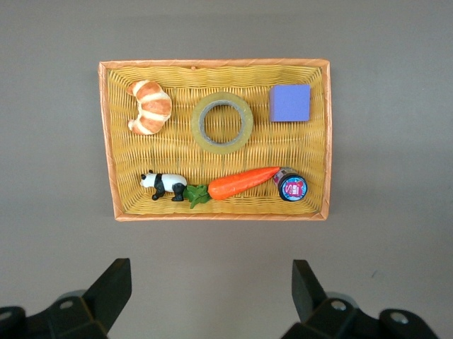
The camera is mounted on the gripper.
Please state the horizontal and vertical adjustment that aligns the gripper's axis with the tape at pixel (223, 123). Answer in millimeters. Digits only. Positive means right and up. [-1, 125]
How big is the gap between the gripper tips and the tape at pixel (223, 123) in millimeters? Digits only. 404
